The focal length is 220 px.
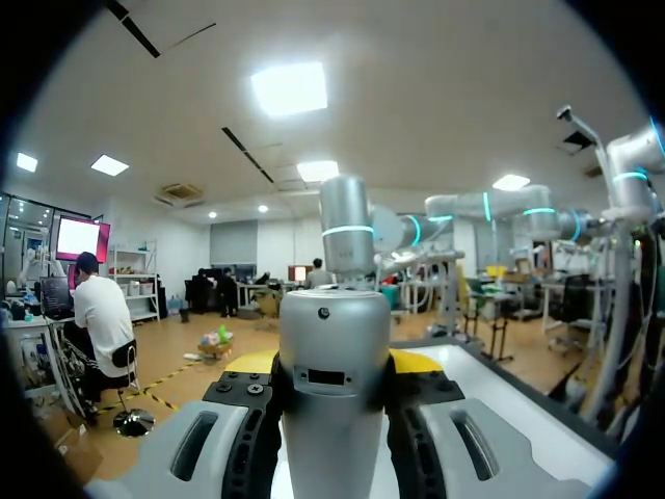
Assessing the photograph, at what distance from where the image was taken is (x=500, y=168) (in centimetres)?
270.8

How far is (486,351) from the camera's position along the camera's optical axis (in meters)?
1.962

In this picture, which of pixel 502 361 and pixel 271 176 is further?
pixel 271 176

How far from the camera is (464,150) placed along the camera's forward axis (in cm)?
241.1

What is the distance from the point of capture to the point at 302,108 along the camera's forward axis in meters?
1.734

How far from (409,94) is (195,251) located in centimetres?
591.2

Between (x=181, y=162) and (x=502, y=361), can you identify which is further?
(x=181, y=162)

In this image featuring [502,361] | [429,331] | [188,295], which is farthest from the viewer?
[188,295]

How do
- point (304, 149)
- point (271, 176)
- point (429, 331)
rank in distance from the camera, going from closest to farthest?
point (429, 331) → point (304, 149) → point (271, 176)

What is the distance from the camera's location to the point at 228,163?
269.9 cm

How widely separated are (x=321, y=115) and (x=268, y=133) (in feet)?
2.193

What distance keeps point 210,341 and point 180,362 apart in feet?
1.661

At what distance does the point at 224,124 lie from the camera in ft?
6.006

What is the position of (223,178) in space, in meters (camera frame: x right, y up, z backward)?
(-1.891, 1.313, -3.137)

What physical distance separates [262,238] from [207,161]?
2933 mm

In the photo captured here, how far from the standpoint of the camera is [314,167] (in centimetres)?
315.1

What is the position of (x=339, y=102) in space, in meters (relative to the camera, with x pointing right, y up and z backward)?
(0.012, 1.499, -1.749)

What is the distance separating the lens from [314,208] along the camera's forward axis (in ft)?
16.162

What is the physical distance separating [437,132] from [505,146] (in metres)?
1.066

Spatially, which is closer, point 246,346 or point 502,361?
point 502,361

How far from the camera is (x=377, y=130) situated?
223.5cm

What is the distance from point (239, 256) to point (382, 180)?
12.841 ft

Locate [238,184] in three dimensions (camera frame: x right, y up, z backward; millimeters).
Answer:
(-1765, 1293, -3476)
